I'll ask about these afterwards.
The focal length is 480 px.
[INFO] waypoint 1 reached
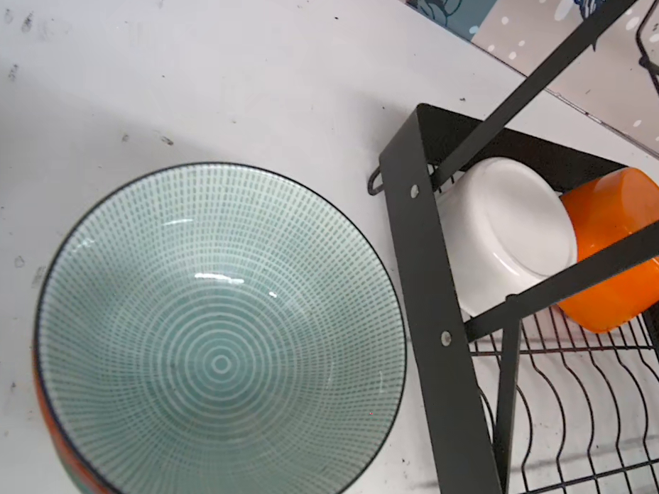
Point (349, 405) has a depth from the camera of 17.5 centimetres.
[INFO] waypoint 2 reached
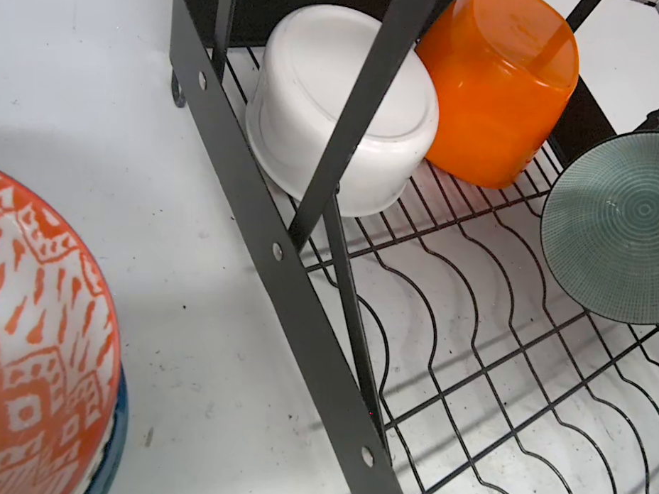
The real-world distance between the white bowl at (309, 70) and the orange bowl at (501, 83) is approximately 11.3 centimetres.
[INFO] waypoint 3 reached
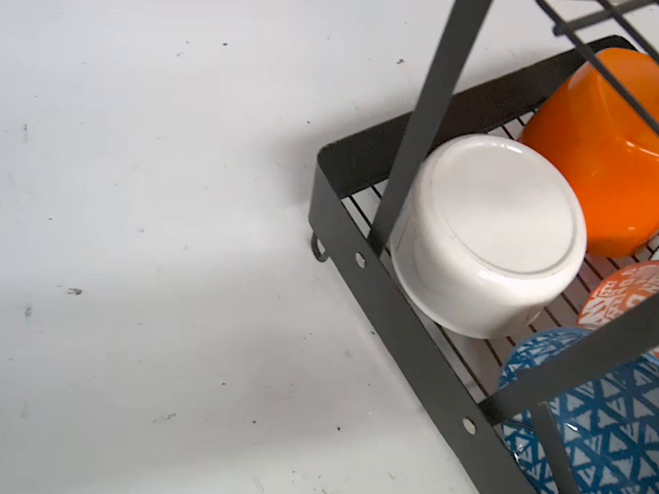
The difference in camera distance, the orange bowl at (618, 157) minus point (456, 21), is 11.4 centimetres.
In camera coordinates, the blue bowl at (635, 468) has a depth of 22.0 centimetres.
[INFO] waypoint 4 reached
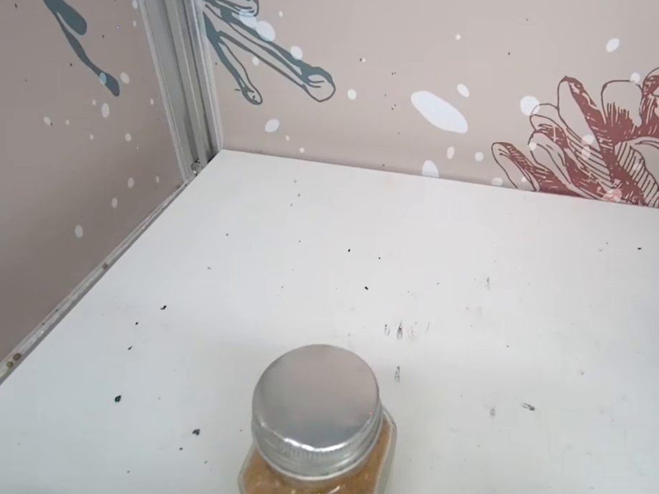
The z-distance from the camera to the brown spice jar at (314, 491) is 15.1 centimetres.
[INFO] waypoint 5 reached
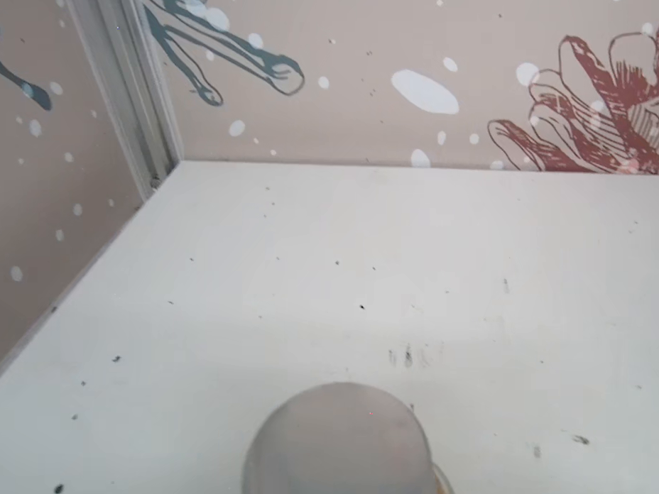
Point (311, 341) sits 28.8 centimetres from the camera.
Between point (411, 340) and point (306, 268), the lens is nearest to point (411, 340).
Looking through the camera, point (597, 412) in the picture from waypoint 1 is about 37.0 centimetres away.
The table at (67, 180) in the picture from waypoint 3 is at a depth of 31.8 centimetres.
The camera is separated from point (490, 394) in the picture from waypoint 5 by 24.3 centimetres.
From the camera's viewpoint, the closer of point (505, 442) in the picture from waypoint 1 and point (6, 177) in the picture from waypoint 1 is point (505, 442) in the picture from waypoint 1.
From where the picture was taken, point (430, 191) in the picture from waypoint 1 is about 30.1 centimetres away.
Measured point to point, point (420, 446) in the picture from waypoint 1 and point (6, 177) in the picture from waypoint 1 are 27.5 centimetres apart.
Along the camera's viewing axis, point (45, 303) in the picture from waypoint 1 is 13.6 centimetres out.
